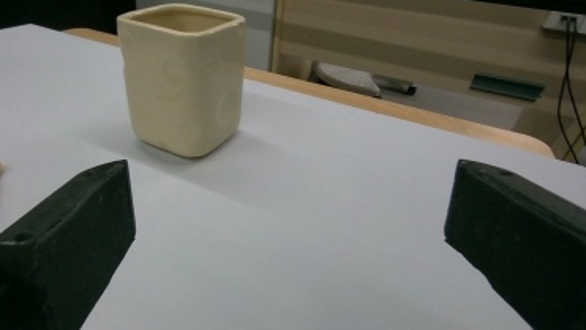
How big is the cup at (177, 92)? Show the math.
Actual size ~ 13.0 cm
Endpoints: (174, 151), (182, 5)
Apparent size = sqrt((182 - 174)**2 + (151 - 5)**2) = 146 px
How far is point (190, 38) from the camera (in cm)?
23.0
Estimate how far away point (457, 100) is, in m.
2.037
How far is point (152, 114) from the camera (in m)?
0.276
